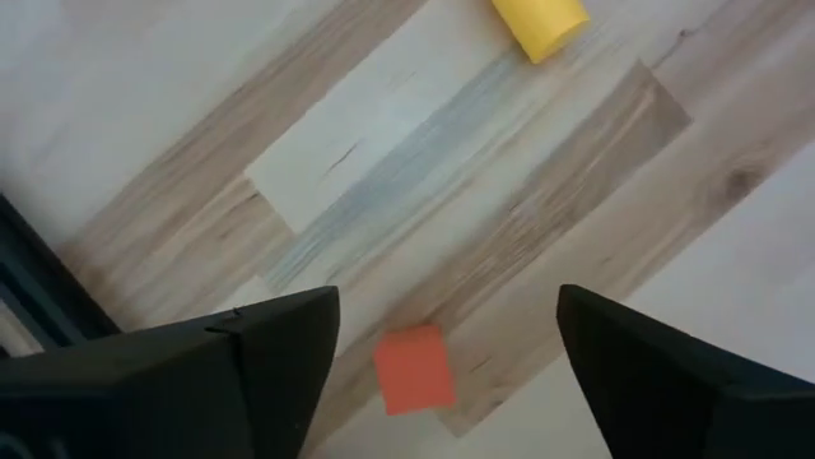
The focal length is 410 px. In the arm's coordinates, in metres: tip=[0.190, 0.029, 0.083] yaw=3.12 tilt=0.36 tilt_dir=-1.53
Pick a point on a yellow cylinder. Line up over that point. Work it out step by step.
Yellow cylinder: at (541, 24)
Spot straight below the gripper: (438, 273)
Gap right in the picture ≈ 0.045 m
Gap up in the picture ≈ 0.109 m
Picture right, in the arm's axes = (cos(yaw), sin(yaw)) = (cos(3.12), sin(3.12)) = (-1.000, 0.022)
Picture up, in the arm's axes = (-sin(yaw), cos(yaw)) = (-0.022, -1.000)
Move = gap right × picture right + gap up × picture up = 0.045 × (-1.000, 0.022) + 0.109 × (-0.022, -1.000) = (-0.047, -0.108) m
New position = tip + move = (0.190, 0.029) + (-0.047, -0.108) = (0.143, -0.079) m
Length of the move = √((-0.047)² + (-0.108)²) = 0.118 m
Lined up already (within 0.02 m)? 0.118 ≥ 0.02, so no
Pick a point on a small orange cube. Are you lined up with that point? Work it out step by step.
Small orange cube: at (414, 367)
Spot straight below the gripper: (438, 273)
Gap right in the picture ≈ -0.011 m
Gap up in the picture ≈ -0.039 m
Picture right, in the arm's axes = (cos(yaw), sin(yaw)) = (cos(3.12), sin(3.12)) = (-1.000, 0.022)
Picture up, in the arm's axes = (-sin(yaw), cos(yaw)) = (-0.022, -1.000)
Move = gap right × picture right + gap up × picture up = -0.011 × (-1.000, 0.022) + (-0.039) × (-0.022, -1.000) = (0.012, 0.039) m
New position = tip + move = (0.190, 0.029) + (0.012, 0.039) = (0.202, 0.068) m
Length of the move = √(0.012² + 0.039²) = 0.041 m
Lined up (within 0.02 m)? 0.041 ≥ 0.02, so no
